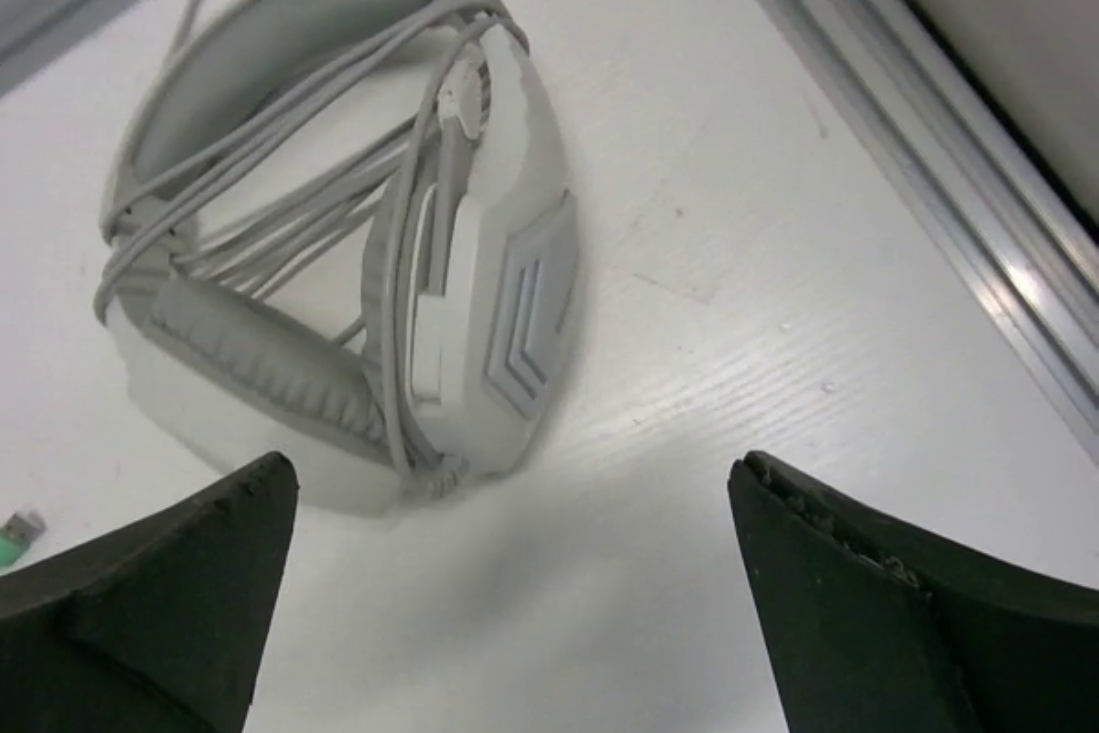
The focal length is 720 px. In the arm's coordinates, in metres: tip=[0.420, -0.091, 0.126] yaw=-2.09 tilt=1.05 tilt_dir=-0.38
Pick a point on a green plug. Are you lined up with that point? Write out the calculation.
Green plug: at (2, 547)
Where the gripper would land if it went straight down: (598, 482)
Gap right in the picture: about -0.270 m
Gap up in the picture: about -0.027 m
Picture right, in the arm's axes = (cos(yaw), sin(yaw)) = (cos(-2.09), sin(-2.09)) = (-0.496, -0.868)
Picture up, in the arm's axes = (-sin(yaw), cos(yaw)) = (0.868, -0.496)
Move = gap right * picture right + gap up * picture up = -0.270 * (-0.496, -0.868) + (-0.027) * (0.868, -0.496) = (0.110, 0.248) m
Target = tip + move = (0.420, -0.091) + (0.110, 0.248) = (0.530, 0.157) m
Distance to move = sqrt(0.110^2 + 0.248^2) = 0.271 m
Lined up (within 0.02 m)? 0.271 >= 0.02, so no
